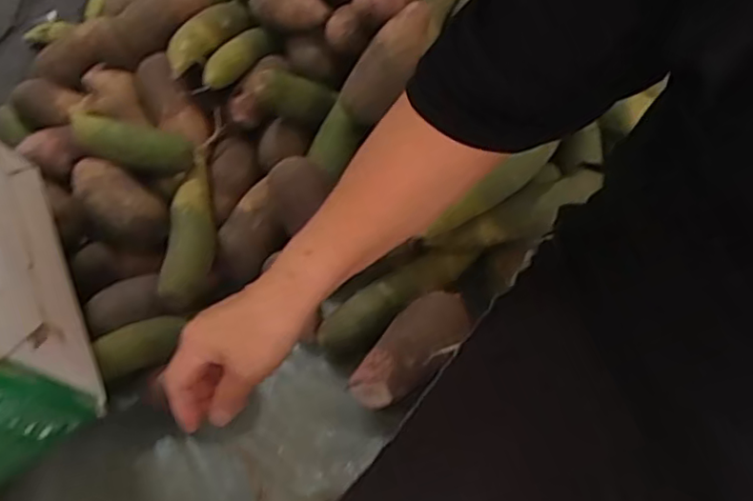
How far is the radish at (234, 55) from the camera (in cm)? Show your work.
Endpoints: (202, 86), (267, 30)
Physical size ≈ 11.9 cm
Apparent size = √((267 - 202)² + (86 - 30)²) = 86 px
Focal length ≈ 620 px
Depth = focal length × physical size / apparent size = 620 × 11.9 / 86 = 85.8 cm
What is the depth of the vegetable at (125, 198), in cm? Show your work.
Endpoints: (72, 170), (163, 244)
Physical size ≈ 14.6 cm
Apparent size = √((163 - 72)² + (244 - 170)²) = 117 px
Depth = focal length × physical size / apparent size = 620 × 14.6 / 117 = 77.4 cm
